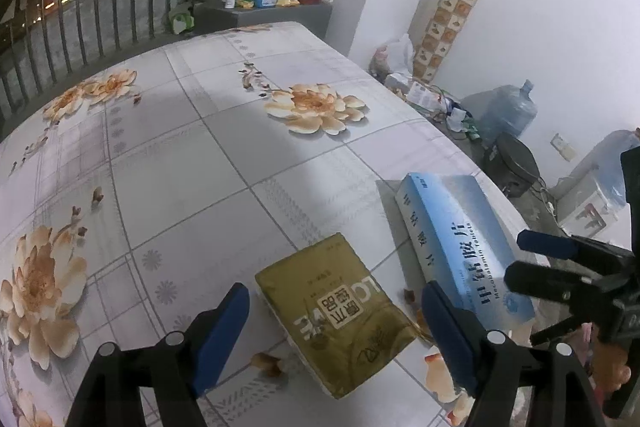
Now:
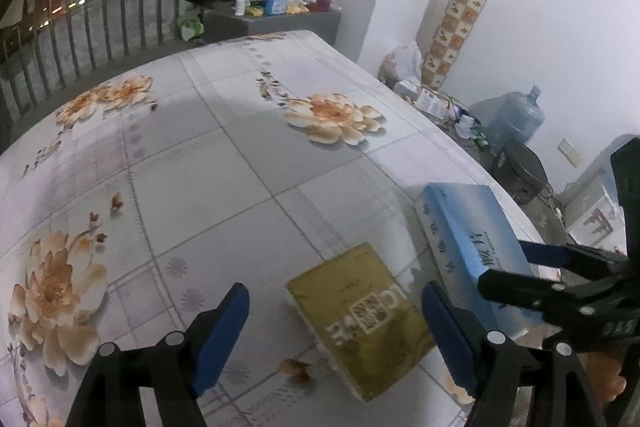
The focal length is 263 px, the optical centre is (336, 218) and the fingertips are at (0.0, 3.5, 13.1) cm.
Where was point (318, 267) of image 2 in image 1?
[288, 257]
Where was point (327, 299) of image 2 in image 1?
[296, 291]
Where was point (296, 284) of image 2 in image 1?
[265, 275]
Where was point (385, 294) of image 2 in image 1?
[357, 287]
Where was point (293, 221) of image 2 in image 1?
[268, 212]
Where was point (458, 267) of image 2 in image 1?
[438, 259]
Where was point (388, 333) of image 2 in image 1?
[359, 327]
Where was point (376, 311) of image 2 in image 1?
[347, 305]
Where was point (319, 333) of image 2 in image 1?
[287, 326]
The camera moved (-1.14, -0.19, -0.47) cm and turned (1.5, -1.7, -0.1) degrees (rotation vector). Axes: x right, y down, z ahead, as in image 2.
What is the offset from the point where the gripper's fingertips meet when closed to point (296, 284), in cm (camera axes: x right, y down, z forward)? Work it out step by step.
Same point in image 1: (265, 275)
Lens distortion: too large to triangulate
Depth by eye ≈ 12.7 cm
Right of the camera = (x − centre x) × depth ÷ focal length = (296 − 336) × 12.7 ÷ 263 = -1.9 cm
Down from the camera = (y − centre y) × depth ÷ focal length = (284 − 218) × 12.7 ÷ 263 = 3.2 cm
From the fingertips = (right, down, depth) − fingertips = (-1.9, 3.2, 12.7) − (0.0, 3.5, 13.1) = (-1.9, -0.3, -0.4) cm
Between the fingers? yes
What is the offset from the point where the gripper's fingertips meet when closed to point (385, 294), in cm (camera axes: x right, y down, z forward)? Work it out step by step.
Same point in image 1: (357, 287)
Lens distortion: too large to triangulate
Depth by eye ≈ 13.2 cm
Right of the camera ≈ 2.6 cm
Down from the camera ≈ 4.0 cm
From the fingertips = (right, down, depth) − fingertips = (2.6, 4.0, 13.2) − (0.0, 3.5, 13.1) = (2.6, 0.5, 0.1) cm
Between the fingers? maybe
